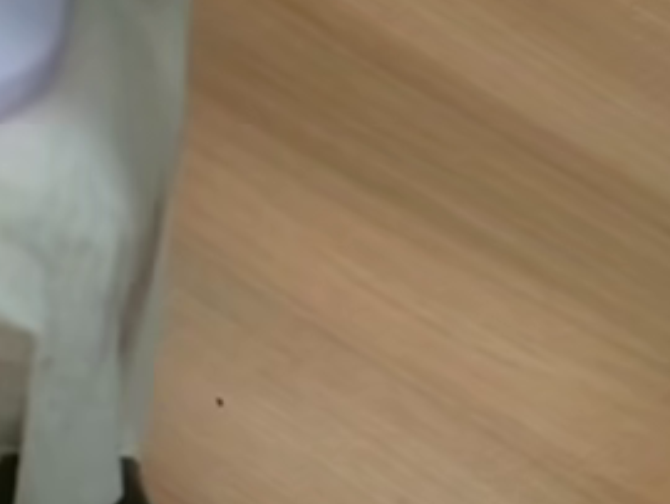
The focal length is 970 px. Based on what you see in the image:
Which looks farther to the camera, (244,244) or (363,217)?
(363,217)

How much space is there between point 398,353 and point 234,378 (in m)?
0.044

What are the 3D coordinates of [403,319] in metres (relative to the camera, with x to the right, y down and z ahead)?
(0.016, 0.016, 0.240)

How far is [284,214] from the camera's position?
240mm

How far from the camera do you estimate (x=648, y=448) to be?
25.6 cm

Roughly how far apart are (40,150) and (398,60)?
0.203 m

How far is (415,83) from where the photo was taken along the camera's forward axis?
0.952ft

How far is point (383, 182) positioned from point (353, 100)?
2.8cm

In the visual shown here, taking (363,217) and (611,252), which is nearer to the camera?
(363,217)

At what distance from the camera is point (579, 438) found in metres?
0.247

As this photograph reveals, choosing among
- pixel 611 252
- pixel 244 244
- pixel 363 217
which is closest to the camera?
pixel 244 244

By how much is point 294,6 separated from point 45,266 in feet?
0.651

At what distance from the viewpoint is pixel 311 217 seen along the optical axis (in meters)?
0.244

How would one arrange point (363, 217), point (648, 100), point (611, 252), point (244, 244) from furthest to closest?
1. point (648, 100)
2. point (611, 252)
3. point (363, 217)
4. point (244, 244)

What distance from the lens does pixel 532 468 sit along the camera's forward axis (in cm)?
23.5

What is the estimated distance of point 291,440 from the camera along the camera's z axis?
20.8 centimetres

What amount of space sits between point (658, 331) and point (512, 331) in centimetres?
5.0

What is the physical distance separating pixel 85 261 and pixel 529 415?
16.3cm

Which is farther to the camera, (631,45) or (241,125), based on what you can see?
(631,45)

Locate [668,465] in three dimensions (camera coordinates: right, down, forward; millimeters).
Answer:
(81, 53, 256)

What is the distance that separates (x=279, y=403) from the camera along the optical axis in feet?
0.694

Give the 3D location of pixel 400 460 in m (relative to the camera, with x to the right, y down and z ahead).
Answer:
(0.014, 0.046, 0.219)

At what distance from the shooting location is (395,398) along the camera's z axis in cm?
22.7
